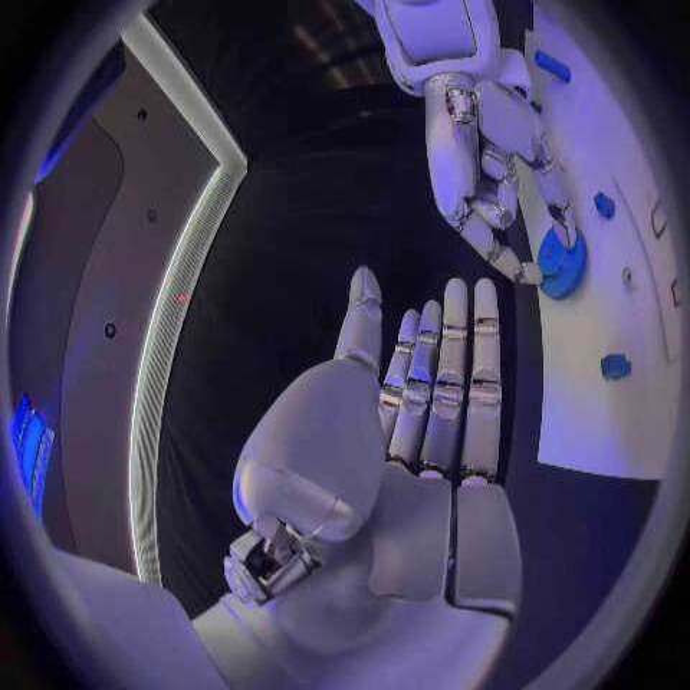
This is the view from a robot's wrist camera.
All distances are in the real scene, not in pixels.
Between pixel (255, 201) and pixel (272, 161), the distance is 38.1 cm.
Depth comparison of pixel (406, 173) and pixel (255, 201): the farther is pixel (255, 201).
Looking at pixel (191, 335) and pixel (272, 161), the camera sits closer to pixel (191, 335).
